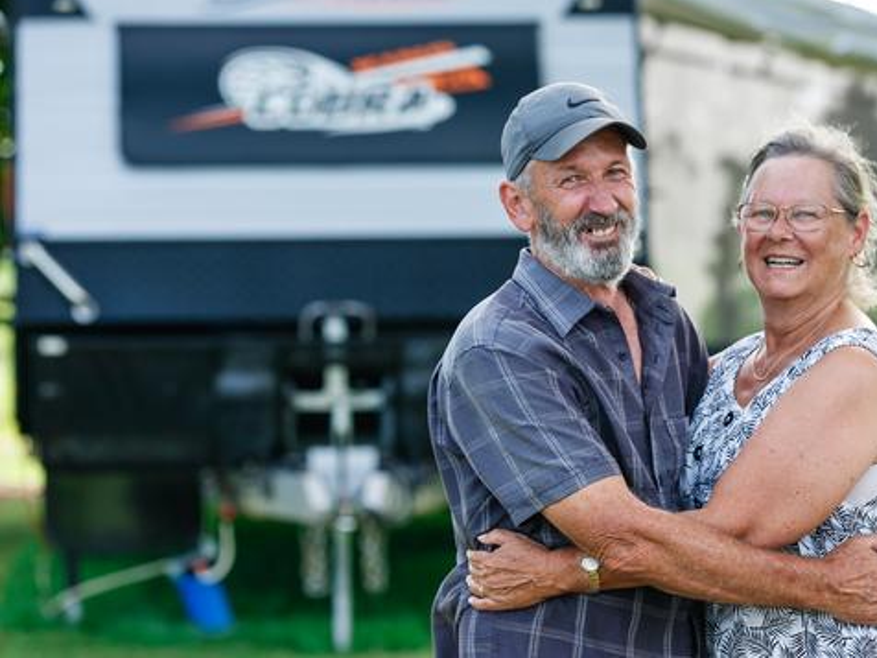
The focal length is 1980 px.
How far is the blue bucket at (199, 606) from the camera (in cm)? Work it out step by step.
Edges: (191, 572), (215, 633)
Physical size ≈ 24.1 cm
Apparent size = sqrt((215 - 191)^2 + (633 - 572)^2) = 66 px
Depth = focal length * physical size / apparent size = 1980 * 24.1 / 66 = 723.0 cm
